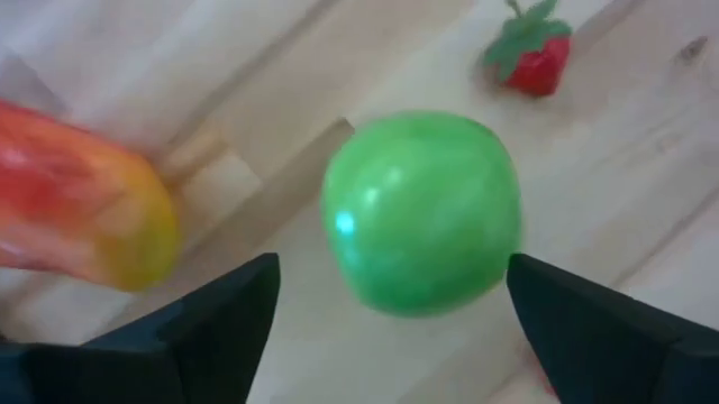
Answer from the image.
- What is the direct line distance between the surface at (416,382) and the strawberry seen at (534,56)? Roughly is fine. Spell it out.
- Seventeen centimetres.
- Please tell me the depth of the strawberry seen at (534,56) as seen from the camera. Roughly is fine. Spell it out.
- Sixteen centimetres.
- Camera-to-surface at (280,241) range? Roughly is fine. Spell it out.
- Nineteen centimetres.
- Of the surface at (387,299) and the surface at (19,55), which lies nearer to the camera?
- The surface at (387,299).
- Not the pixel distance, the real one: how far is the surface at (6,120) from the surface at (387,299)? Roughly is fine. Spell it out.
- Sixteen centimetres.
